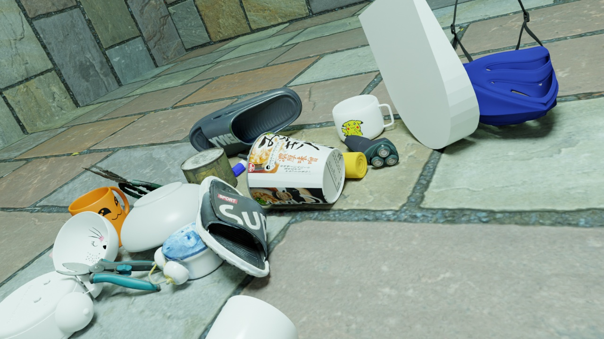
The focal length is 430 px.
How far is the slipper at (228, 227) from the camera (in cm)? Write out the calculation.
Edge pixels: (206, 177), (266, 275)
Real size across the view: about 17.0 cm
Apparent size = sqrt((266 - 206)^2 + (275 - 177)^2) = 115 px
Distance = focal length * real size / apparent size = 430 * 17.0 / 115 = 63.6 cm
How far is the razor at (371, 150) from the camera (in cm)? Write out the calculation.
Edge pixels: (347, 146), (397, 150)
Real size across the view: about 8.9 cm
Apparent size = sqrt((397 - 347)^2 + (150 - 146)^2) = 50 px
Distance = focal length * real size / apparent size = 430 * 8.9 / 50 = 76.5 cm
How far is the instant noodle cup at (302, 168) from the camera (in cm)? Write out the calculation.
Edge pixels: (246, 168), (345, 168)
Real size across the view: about 15.7 cm
Apparent size = 345 - 246 = 99 px
Distance = focal length * real size / apparent size = 430 * 15.7 / 99 = 68.2 cm
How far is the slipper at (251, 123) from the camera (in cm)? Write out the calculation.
Edge pixels: (192, 145), (301, 102)
Real size across the view: about 25.9 cm
Apparent size = sqrt((301 - 192)^2 + (145 - 102)^2) = 117 px
Distance = focal length * real size / apparent size = 430 * 25.9 / 117 = 95.2 cm
